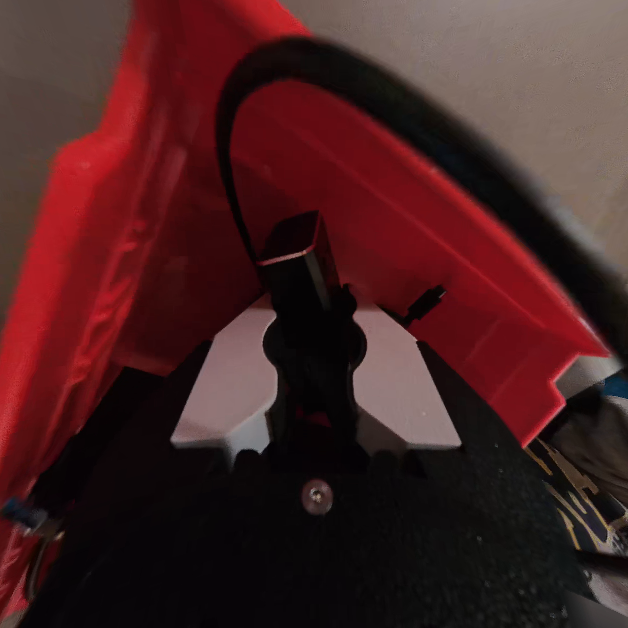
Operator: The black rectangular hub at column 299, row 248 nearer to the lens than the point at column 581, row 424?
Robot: Yep.
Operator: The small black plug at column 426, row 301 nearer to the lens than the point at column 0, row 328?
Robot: Nope.
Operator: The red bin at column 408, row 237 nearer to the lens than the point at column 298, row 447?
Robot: Yep.
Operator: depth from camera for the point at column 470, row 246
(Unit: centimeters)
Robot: Around 10.5 centimeters.
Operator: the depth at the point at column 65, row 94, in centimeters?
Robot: Around 10.7 centimeters.
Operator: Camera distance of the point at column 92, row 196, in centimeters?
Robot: Around 4.8 centimeters.
